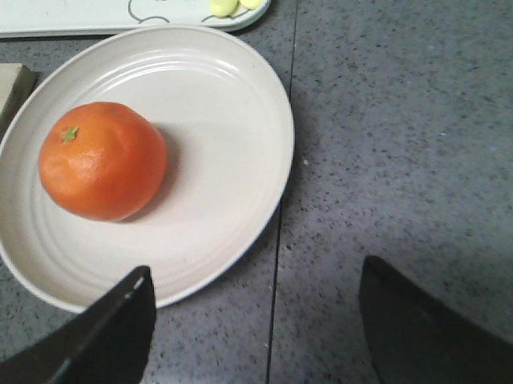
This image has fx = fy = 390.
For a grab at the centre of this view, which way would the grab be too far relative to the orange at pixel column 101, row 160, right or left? Right
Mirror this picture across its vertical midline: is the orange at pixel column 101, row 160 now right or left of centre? Right
